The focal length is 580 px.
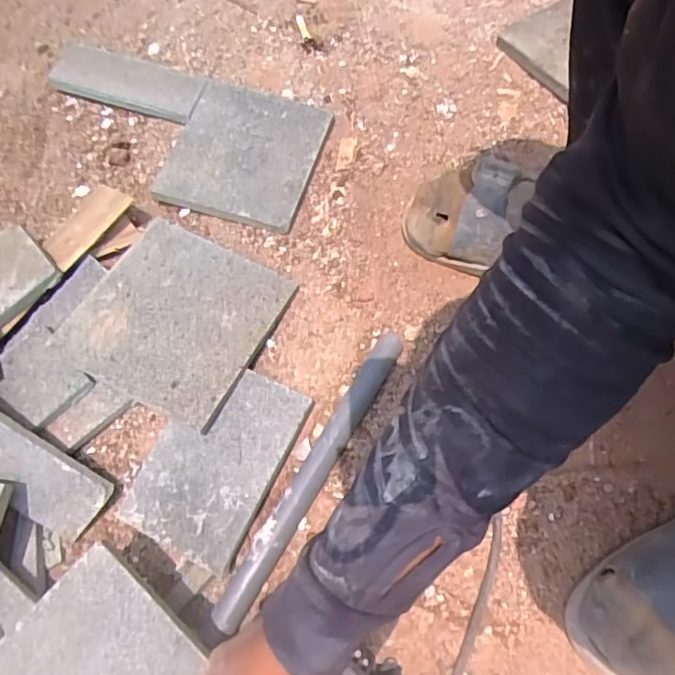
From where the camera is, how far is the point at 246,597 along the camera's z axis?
0.43 meters

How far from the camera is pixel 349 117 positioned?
607 millimetres

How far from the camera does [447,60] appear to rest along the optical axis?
64.1 centimetres

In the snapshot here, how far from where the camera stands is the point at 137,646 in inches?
14.73

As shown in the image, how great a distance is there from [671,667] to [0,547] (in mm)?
498

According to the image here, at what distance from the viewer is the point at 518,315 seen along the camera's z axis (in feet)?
0.76

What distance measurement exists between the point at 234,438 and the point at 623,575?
11.93 inches

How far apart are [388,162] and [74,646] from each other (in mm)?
486

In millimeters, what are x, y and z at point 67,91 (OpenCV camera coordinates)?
(-284, -259, 608)

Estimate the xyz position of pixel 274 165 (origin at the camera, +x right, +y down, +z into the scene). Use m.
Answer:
(-0.062, -0.167, 0.565)

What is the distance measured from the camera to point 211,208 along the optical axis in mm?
545

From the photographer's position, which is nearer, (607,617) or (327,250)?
(607,617)

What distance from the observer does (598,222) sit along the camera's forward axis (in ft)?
0.71

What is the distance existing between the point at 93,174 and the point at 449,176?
1.151 feet

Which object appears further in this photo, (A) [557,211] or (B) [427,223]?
(B) [427,223]

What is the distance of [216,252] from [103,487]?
0.727 ft

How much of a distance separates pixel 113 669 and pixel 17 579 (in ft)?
0.38

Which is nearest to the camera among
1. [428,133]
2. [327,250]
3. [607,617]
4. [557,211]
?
[557,211]

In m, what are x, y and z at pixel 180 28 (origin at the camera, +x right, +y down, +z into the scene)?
(-0.178, -0.351, 0.658)

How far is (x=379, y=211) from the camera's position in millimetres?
560

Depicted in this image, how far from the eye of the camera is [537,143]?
595 mm

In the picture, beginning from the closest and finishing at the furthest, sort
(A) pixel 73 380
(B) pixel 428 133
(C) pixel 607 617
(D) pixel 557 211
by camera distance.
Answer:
(D) pixel 557 211 < (C) pixel 607 617 < (A) pixel 73 380 < (B) pixel 428 133
